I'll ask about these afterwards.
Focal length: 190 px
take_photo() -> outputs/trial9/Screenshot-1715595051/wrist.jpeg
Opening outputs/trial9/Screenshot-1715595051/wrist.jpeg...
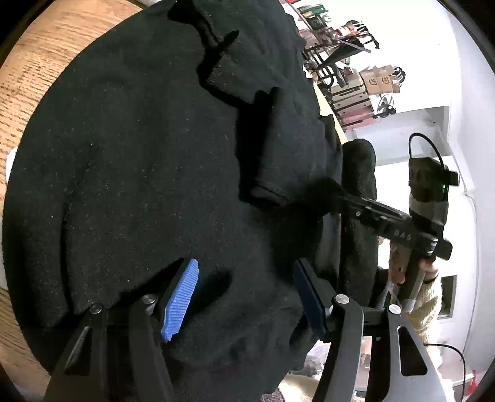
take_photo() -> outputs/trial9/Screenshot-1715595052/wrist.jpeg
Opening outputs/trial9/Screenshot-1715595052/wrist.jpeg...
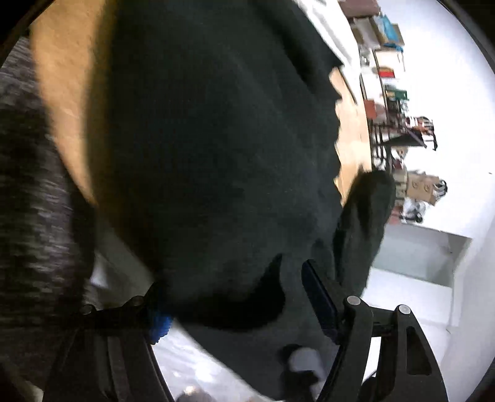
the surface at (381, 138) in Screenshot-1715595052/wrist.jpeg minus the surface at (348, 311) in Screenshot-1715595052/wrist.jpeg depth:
164 cm.
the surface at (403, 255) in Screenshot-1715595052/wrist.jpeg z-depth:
321 cm.
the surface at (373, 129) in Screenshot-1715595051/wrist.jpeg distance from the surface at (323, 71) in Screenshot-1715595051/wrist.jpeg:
207 cm.
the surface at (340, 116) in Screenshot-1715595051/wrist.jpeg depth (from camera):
252 cm.
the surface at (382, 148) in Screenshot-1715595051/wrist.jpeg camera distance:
323 cm.
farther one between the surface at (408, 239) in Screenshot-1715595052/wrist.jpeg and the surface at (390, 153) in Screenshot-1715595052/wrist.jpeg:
The surface at (408, 239) in Screenshot-1715595052/wrist.jpeg.
